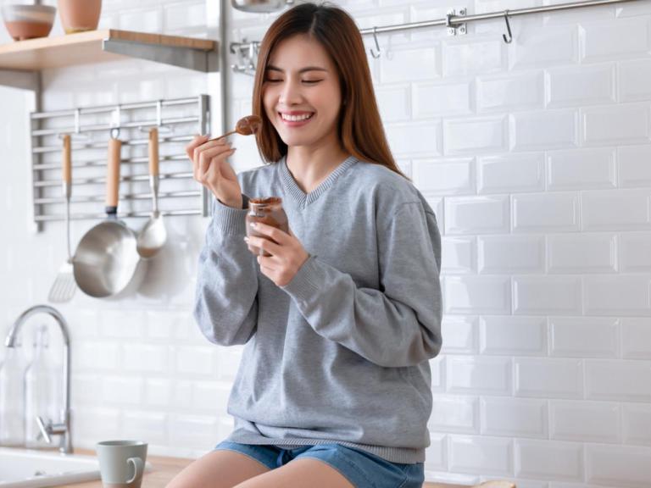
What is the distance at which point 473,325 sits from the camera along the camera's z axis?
2236 mm

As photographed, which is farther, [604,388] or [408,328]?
[604,388]

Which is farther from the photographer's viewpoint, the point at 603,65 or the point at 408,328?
the point at 603,65

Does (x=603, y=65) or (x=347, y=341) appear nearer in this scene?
(x=347, y=341)

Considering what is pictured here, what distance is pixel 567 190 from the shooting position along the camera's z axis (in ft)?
6.97

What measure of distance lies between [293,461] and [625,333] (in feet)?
2.45

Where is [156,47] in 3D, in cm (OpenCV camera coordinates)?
(-37, -43, 246)

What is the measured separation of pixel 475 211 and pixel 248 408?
0.67 metres

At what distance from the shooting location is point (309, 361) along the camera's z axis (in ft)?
5.84

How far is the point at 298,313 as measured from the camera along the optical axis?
180 centimetres

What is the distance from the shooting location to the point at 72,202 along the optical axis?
9.21 ft

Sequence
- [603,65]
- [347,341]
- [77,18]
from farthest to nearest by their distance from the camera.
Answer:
[77,18] > [603,65] > [347,341]

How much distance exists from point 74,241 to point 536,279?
3.97 ft

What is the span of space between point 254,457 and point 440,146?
80 cm

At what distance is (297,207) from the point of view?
1873 millimetres

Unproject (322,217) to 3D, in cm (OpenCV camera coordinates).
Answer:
(0, -4, 183)

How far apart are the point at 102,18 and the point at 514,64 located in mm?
1100

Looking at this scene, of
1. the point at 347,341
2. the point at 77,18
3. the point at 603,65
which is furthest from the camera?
the point at 77,18

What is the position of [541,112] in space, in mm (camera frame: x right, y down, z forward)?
(408, -250, 2154)

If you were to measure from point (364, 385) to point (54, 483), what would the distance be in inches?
34.6

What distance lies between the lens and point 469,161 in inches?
87.9

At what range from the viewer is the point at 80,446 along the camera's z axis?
110 inches

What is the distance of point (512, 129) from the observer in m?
2.19
